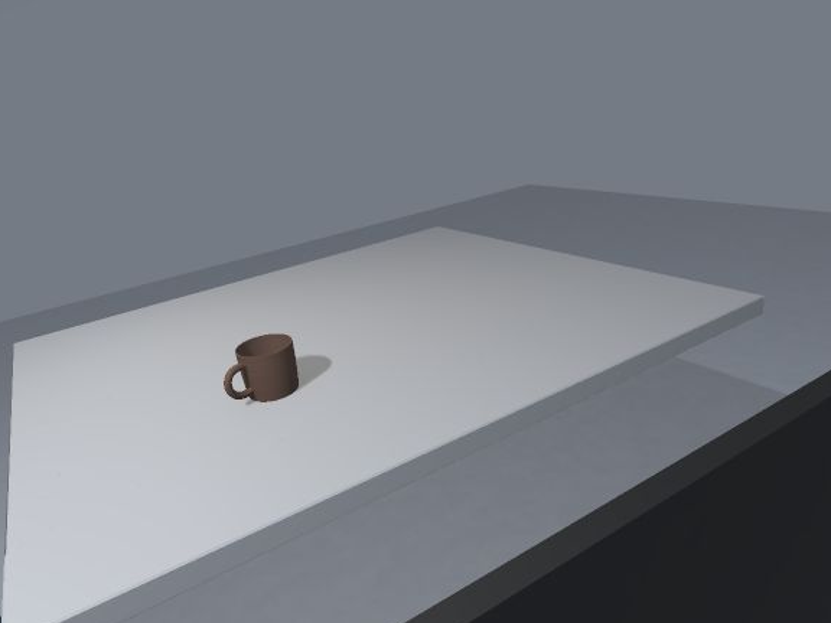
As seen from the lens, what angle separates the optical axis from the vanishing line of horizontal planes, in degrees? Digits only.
21

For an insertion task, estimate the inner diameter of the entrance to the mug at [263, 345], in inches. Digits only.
2.8

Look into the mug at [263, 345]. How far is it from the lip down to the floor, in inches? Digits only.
2.3

